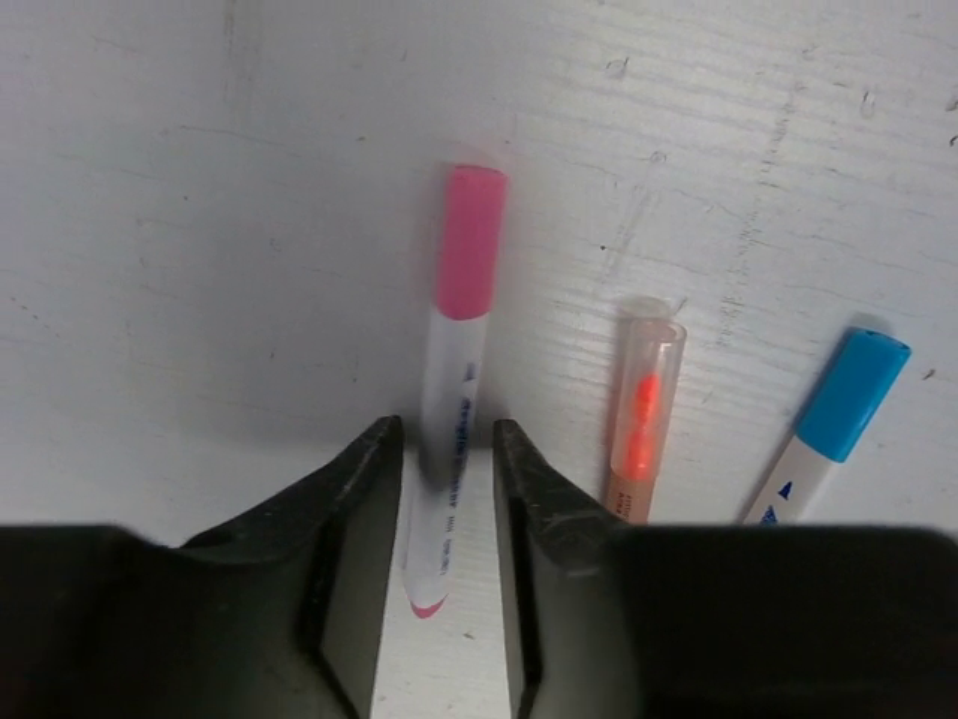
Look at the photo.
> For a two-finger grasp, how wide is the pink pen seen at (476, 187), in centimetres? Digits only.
1.2
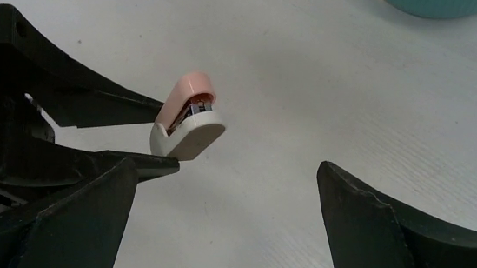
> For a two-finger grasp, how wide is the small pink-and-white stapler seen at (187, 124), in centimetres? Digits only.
4.1
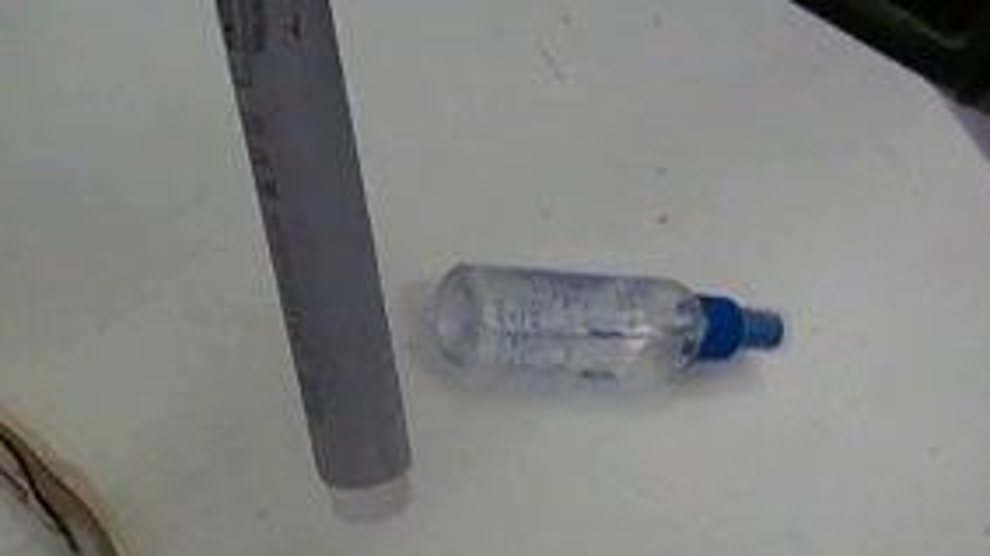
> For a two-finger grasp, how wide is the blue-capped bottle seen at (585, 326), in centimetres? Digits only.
3.6
